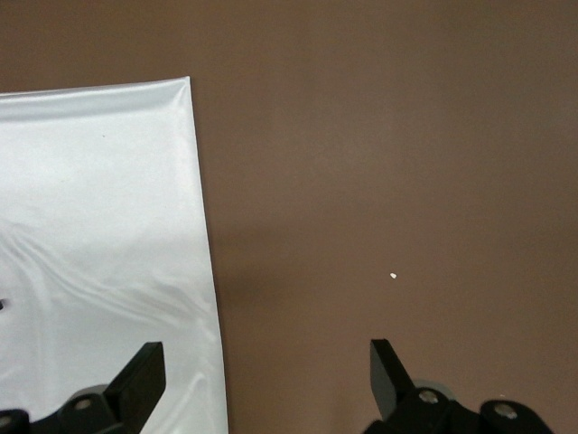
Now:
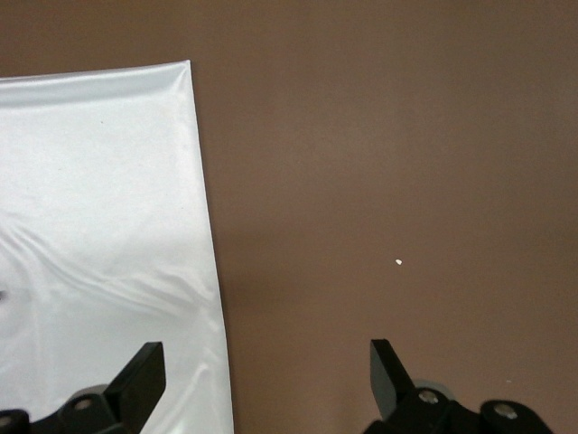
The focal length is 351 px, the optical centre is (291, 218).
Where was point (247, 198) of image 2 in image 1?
[244, 211]
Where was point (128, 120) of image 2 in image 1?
[129, 134]
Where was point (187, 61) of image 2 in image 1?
[186, 78]
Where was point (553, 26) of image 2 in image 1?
[548, 45]
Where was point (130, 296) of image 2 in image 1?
[129, 305]
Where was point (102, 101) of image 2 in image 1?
[104, 116]
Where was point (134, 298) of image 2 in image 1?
[132, 308]
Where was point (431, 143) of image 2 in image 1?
[426, 159]
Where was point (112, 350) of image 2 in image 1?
[111, 358]
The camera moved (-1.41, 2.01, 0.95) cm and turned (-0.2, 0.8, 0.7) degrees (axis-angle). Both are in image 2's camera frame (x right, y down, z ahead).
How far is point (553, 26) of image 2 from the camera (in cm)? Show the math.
In image 1: (548, 45)
Lens distortion: small
With the camera's turn undone = (548, 45) rotated by (0.2, -0.8, -0.7) degrees = (539, 42)
Shift in y = 42 - 26 = 16 px
Pixels from centre = 42 - 218 = -176 px
Depth = (focal length * move down - pixels from centre * move ahead) / shift = (351 * 2.01 - (-176) * 0.95) / 16 = (705.51 - (-167.2)) / 16 = 872.71 / 16 = 54.5 cm
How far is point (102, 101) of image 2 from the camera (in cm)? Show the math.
In image 1: (104, 116)
Lens distortion: small
With the camera's turn undone = (104, 116) rotated by (0.2, -0.8, -0.7) degrees = (96, 116)
Shift in y = 116 - 101 = 15 px
Pixels from centre = 116 - 218 = -102 px
Depth = (focal length * move down - pixels from centre * move ahead) / shift = (351 * 2.01 - (-102) * 0.95) / 15 = (705.51 - (-96.9)) / 15 = 802.41 / 15 = 53.5 cm
